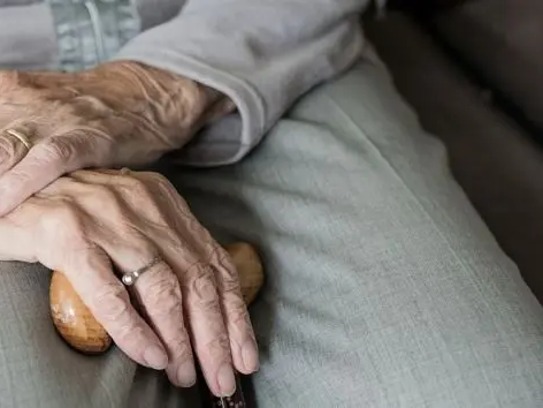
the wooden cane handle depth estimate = 79cm
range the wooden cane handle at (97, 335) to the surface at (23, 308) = 4cm
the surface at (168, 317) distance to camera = 79cm
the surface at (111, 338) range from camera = 79cm
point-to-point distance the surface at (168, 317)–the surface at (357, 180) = 15cm
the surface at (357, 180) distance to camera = 87cm
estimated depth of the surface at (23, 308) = 79cm
